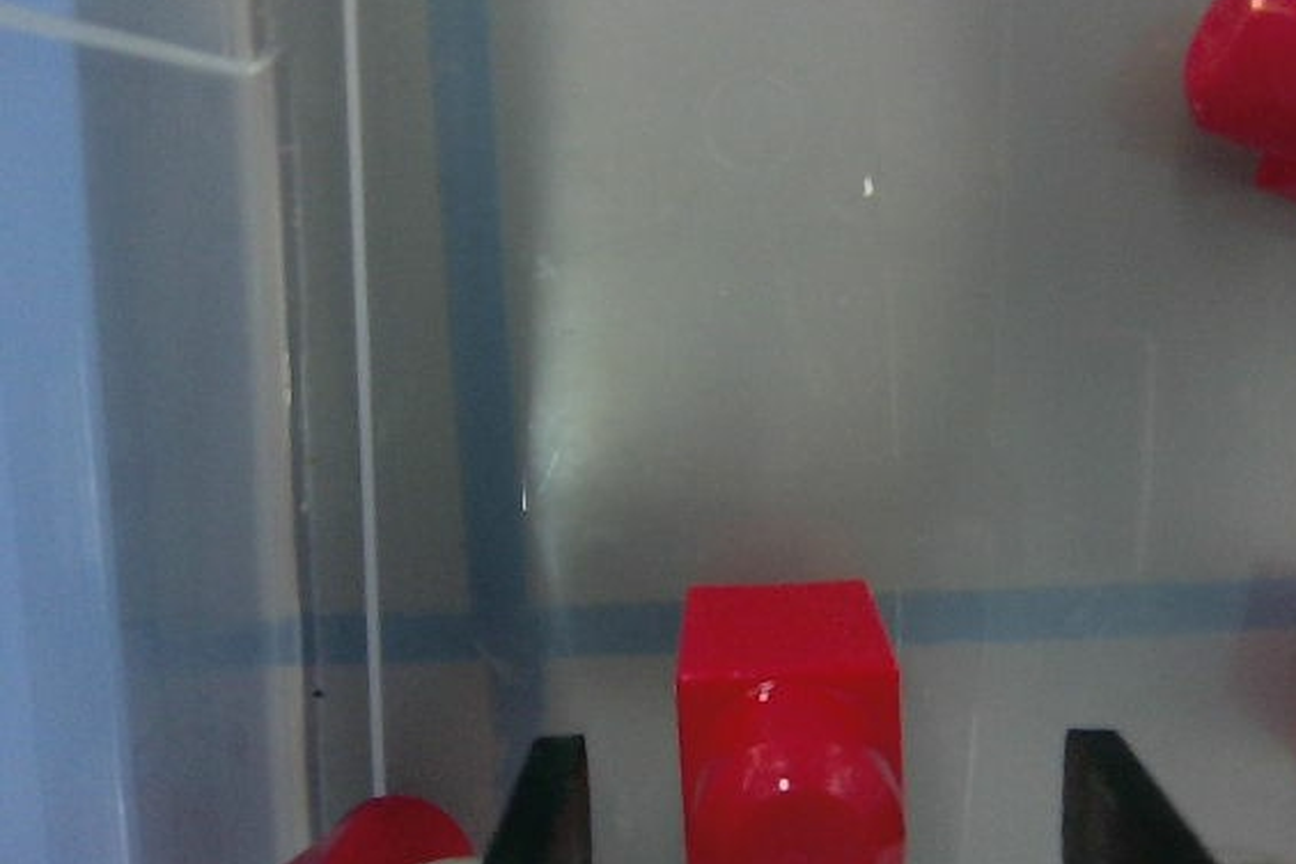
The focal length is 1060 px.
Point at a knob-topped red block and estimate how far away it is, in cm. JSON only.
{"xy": [787, 665], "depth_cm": 14.9}
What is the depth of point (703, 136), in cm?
17.7
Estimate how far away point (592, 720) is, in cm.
19.1
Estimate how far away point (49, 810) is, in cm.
19.2
